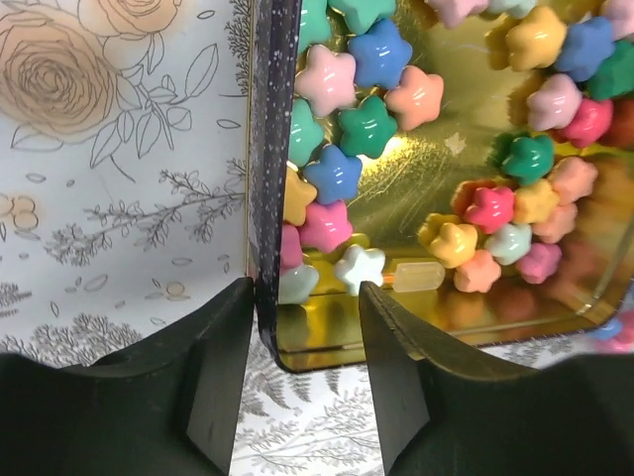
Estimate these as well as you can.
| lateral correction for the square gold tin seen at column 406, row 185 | right 46 mm |
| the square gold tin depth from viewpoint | 178 mm |
